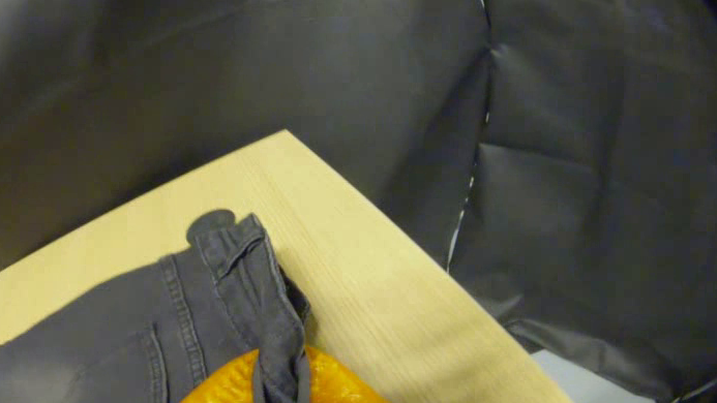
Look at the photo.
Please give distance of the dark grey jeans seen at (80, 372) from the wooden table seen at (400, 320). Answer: 10.1 in
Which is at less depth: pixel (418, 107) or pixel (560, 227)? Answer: Pixel (418, 107)
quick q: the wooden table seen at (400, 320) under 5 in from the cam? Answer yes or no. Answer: No
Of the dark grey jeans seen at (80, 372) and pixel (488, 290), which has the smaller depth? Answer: The dark grey jeans seen at (80, 372)
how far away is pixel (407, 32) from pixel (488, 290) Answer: 28.5 in
